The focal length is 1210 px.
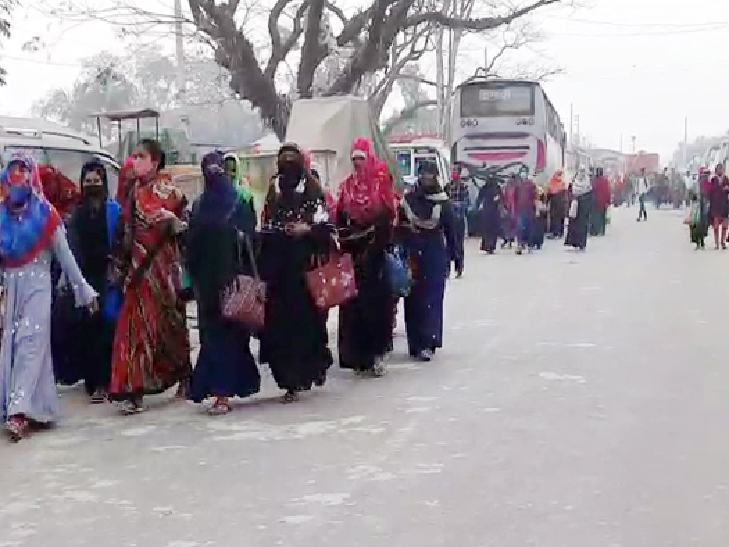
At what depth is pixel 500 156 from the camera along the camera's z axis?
29.1 metres

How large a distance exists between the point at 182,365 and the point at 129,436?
0.79 m

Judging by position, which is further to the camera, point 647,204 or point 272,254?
point 647,204

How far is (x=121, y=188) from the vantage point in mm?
7586

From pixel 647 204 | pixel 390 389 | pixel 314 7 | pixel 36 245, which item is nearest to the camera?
pixel 36 245

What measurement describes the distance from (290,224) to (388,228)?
1.02m

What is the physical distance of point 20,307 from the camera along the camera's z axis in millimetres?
7024

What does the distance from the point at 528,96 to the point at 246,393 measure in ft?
74.9

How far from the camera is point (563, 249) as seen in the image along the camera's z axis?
77.2 ft

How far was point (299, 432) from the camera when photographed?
6954 mm

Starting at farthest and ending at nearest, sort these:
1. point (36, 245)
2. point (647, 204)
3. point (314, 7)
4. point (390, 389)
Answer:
1. point (647, 204)
2. point (314, 7)
3. point (390, 389)
4. point (36, 245)

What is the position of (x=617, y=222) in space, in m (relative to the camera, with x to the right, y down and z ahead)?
(7.73, -1.55, 36.96)

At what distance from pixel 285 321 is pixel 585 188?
1726cm

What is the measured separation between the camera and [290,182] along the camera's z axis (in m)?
7.87

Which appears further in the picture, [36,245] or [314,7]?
[314,7]

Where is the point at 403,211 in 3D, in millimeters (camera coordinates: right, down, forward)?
(300, -476, 9355)

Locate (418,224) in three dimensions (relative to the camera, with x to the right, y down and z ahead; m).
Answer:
(0.42, -0.38, 9.45)

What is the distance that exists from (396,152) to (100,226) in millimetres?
19728

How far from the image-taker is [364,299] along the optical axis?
346 inches

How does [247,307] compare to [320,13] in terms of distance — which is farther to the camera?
[320,13]

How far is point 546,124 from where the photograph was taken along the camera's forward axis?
98.9 ft

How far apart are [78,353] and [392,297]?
227 centimetres

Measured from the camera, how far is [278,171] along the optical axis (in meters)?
7.92
